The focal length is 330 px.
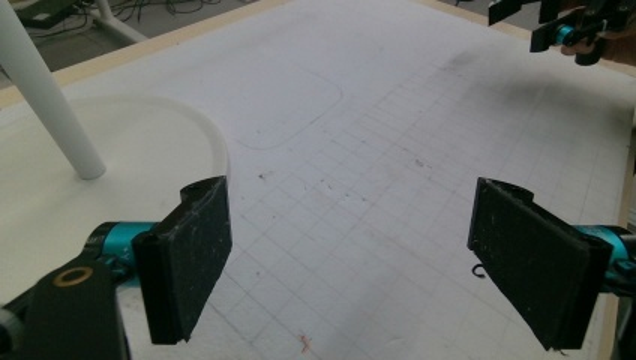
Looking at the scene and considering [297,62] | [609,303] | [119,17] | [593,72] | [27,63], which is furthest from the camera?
[119,17]

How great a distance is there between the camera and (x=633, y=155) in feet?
1.110

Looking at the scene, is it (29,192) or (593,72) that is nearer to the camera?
(29,192)

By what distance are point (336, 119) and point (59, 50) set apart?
1810mm

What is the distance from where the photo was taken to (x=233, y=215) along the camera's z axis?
24.8cm

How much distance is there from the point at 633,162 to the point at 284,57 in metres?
0.400

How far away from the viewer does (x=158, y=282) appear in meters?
0.065

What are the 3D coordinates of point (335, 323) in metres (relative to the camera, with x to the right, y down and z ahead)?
(0.011, 0.089, 0.201)

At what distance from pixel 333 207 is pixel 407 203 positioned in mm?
62

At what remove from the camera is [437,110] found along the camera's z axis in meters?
0.364

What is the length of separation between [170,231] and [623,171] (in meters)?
0.419

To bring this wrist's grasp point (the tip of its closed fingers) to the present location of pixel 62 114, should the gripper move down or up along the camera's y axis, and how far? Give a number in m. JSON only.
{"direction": "up", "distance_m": 0.050}

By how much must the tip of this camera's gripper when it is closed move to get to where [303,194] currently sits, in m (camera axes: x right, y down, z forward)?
(-0.021, 0.004, 0.154)

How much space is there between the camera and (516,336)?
0.673 ft

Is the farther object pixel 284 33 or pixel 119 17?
pixel 119 17

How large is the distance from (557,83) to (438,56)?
157mm

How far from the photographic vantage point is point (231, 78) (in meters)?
0.371

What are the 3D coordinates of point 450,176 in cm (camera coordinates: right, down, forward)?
(12.1, -0.3, 29.6)

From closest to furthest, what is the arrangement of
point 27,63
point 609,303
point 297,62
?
point 27,63, point 609,303, point 297,62

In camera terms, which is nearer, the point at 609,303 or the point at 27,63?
the point at 27,63

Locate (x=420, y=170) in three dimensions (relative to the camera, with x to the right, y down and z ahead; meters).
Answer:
(0.094, -0.009, 0.298)

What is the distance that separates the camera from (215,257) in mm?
86

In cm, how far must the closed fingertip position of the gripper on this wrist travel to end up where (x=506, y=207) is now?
4.9

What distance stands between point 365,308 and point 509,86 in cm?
35.6

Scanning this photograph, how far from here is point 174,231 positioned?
67 millimetres

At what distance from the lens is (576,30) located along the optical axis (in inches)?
11.90

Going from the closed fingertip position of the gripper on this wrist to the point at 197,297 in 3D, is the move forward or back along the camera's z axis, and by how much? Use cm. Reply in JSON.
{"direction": "back", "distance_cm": 3.8}
